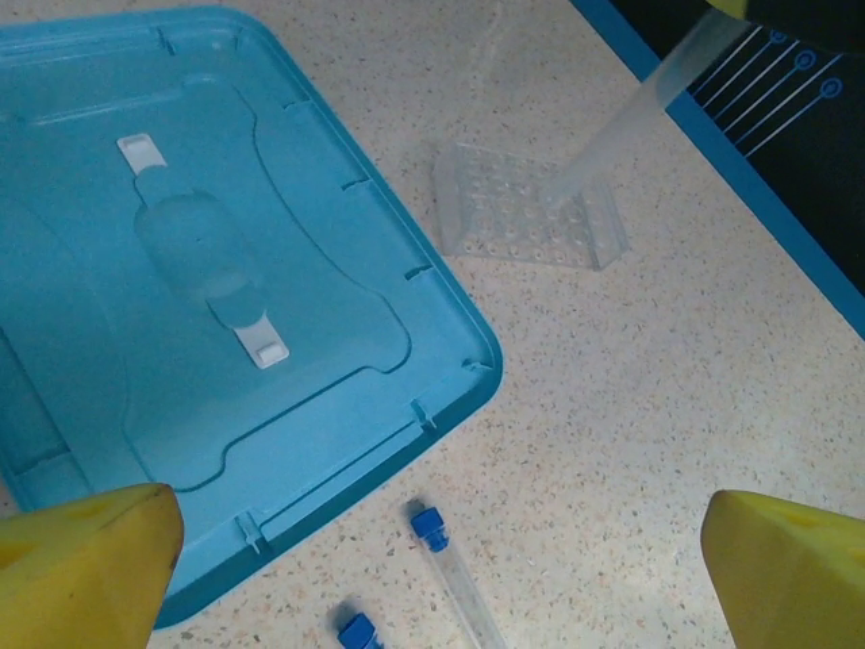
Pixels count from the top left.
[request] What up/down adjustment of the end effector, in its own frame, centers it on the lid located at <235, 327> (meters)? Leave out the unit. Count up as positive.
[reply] -0.058
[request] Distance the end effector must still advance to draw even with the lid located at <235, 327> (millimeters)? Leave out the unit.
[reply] 183
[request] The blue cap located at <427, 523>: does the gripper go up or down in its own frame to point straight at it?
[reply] down
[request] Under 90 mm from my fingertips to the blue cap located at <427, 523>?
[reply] no
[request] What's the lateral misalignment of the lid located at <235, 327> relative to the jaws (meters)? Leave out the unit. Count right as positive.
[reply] -0.111
